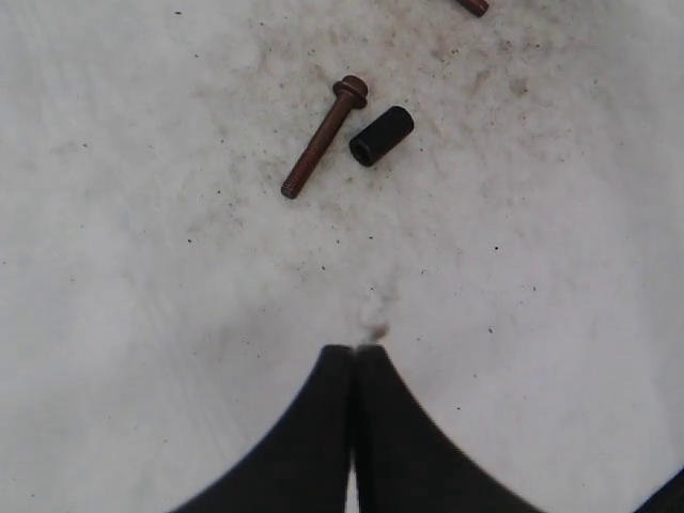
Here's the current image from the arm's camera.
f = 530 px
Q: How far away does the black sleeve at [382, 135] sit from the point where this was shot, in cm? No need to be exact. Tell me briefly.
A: In this image, the depth of the black sleeve at [382, 135] is roughly 28 cm.
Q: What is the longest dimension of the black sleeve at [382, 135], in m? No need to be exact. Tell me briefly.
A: At its longest, the black sleeve at [382, 135] measures roughly 0.04 m.
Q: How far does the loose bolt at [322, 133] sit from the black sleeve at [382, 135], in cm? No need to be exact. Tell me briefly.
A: Straight-line distance, the black sleeve at [382, 135] to the loose bolt at [322, 133]: 3 cm.
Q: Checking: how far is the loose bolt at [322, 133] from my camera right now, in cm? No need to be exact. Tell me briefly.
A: The loose bolt at [322, 133] sits 27 cm from the camera.
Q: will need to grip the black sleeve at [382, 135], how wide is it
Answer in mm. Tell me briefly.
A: The span of the black sleeve at [382, 135] from edge to edge is 17 mm.
